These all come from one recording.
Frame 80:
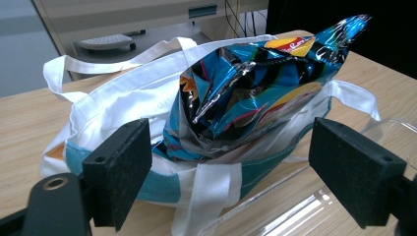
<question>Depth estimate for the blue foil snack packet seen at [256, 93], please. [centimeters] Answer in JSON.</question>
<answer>{"estimate_cm": 13.3}</answer>
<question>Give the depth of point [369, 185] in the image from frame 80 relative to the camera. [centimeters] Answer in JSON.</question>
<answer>{"estimate_cm": 6.6}</answer>
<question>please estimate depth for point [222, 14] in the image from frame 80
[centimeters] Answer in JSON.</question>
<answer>{"estimate_cm": 148.7}</answer>
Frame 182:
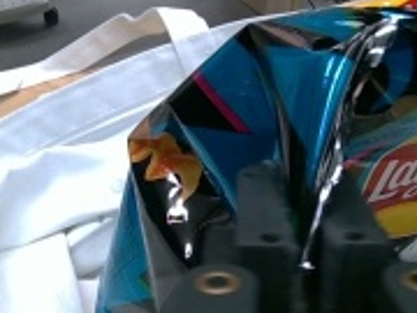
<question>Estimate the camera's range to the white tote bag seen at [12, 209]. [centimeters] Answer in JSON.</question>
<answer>{"estimate_cm": 27.4}</answer>
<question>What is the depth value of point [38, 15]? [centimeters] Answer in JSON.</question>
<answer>{"estimate_cm": 181.3}</answer>
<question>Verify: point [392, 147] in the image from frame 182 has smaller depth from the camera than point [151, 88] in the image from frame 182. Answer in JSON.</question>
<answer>{"estimate": true}</answer>
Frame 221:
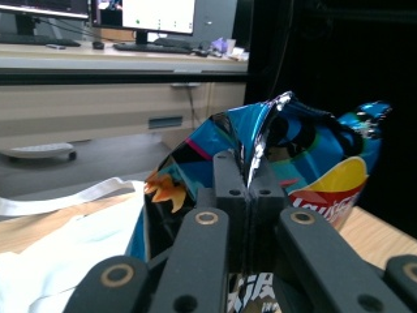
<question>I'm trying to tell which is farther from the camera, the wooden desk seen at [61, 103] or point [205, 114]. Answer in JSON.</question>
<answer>{"estimate": "point [205, 114]"}</answer>
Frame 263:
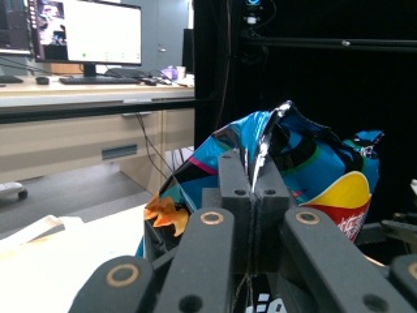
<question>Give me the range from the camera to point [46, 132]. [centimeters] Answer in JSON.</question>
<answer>{"estimate_cm": 134.2}</answer>
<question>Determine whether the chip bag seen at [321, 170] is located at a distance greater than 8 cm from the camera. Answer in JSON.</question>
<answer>{"estimate": true}</answer>
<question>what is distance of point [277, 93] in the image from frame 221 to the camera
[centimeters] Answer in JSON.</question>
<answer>{"estimate_cm": 148.7}</answer>
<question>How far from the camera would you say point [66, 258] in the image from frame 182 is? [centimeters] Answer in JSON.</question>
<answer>{"estimate_cm": 26.7}</answer>
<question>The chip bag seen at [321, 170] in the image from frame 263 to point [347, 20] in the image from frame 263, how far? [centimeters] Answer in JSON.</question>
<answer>{"estimate_cm": 124.6}</answer>
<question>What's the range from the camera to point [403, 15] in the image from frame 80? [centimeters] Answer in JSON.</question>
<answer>{"estimate_cm": 102.9}</answer>
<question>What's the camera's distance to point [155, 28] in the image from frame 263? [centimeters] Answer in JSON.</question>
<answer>{"estimate_cm": 380.0}</answer>
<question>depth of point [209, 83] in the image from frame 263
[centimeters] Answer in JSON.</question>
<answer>{"estimate_cm": 152.5}</answer>
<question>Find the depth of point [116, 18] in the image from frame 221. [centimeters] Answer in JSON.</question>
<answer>{"estimate_cm": 157.5}</answer>
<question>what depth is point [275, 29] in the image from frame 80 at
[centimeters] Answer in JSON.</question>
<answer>{"estimate_cm": 141.7}</answer>
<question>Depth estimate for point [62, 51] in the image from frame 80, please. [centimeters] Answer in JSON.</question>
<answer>{"estimate_cm": 117.8}</answer>
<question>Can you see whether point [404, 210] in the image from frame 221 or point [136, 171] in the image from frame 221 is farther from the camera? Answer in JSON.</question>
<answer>{"estimate": "point [136, 171] in the image from frame 221"}</answer>
